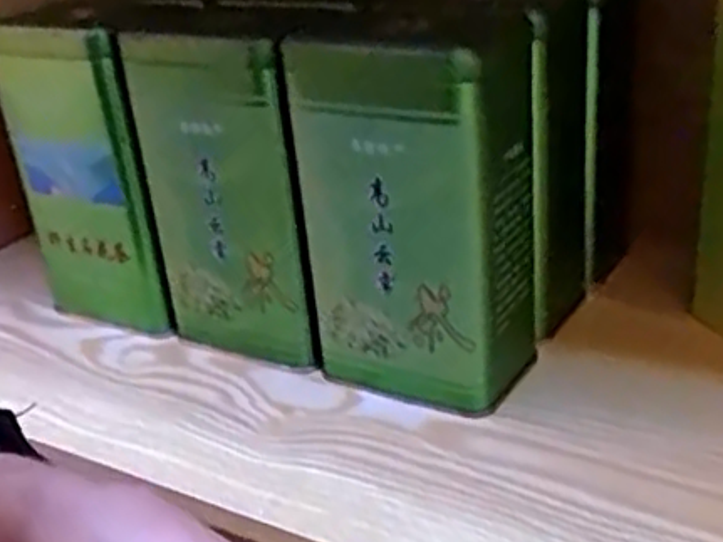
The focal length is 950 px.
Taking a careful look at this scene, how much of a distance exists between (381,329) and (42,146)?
236 millimetres

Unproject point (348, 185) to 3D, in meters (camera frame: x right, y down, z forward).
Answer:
(-0.006, -0.042, 0.463)

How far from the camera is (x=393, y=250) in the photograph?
1.511 ft

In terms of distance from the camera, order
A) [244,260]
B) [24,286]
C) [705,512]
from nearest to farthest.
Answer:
[705,512] → [244,260] → [24,286]

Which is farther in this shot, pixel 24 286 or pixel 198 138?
pixel 24 286

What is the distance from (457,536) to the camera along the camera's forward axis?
0.41m

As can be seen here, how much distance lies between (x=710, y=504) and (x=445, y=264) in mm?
160

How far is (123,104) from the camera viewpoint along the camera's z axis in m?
0.53

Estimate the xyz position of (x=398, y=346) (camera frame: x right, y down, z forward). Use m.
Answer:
(0.019, 0.039, 0.485)

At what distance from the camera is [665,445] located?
1.481ft

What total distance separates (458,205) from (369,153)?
0.05 metres

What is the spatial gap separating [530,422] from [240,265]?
0.586 feet

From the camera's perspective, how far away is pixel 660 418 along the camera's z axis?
47.9 cm

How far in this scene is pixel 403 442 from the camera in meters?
0.47

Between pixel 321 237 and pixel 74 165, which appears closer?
pixel 321 237

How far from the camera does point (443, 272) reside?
1.478 feet

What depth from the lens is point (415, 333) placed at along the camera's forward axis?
474 mm

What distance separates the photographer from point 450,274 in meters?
0.45

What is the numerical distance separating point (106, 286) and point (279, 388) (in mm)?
149

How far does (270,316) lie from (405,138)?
14.6cm

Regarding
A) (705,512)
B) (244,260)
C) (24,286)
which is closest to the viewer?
(705,512)

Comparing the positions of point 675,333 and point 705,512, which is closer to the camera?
point 705,512

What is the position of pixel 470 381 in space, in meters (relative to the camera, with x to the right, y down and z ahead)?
(0.055, 0.055, 0.470)
